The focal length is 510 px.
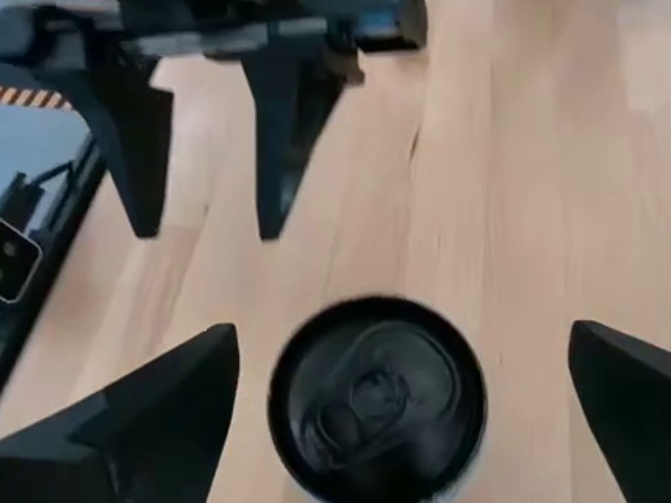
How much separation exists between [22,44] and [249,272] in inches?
6.64

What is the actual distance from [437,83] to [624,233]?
6.78 inches

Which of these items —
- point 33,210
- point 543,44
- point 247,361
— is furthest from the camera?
point 543,44

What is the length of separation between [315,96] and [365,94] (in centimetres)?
20.1

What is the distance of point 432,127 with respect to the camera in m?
0.360

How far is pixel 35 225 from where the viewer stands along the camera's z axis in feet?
1.140

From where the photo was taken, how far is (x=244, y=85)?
16.26 inches

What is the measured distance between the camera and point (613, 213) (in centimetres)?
30.5

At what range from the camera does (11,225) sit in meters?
0.326

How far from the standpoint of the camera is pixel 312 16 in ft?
0.569

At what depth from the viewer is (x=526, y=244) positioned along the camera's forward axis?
30.4 cm

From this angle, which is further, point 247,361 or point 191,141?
point 191,141

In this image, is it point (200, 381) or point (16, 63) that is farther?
point (16, 63)

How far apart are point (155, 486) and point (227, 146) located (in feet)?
1.100

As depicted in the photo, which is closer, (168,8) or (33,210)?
(168,8)

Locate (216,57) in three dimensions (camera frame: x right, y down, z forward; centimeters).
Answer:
(-4.7, -7.6, 20.3)

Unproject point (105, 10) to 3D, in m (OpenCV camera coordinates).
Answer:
(-0.090, -0.095, 0.204)

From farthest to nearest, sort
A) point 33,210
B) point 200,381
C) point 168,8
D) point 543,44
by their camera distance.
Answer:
1. point 543,44
2. point 33,210
3. point 168,8
4. point 200,381

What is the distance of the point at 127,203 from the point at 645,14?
1.310ft

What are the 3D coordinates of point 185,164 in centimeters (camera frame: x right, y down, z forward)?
(-11.0, -6.4, 38.0)

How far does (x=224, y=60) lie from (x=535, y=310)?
0.678 ft

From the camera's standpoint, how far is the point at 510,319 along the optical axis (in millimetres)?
282

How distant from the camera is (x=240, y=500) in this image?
25.8 centimetres
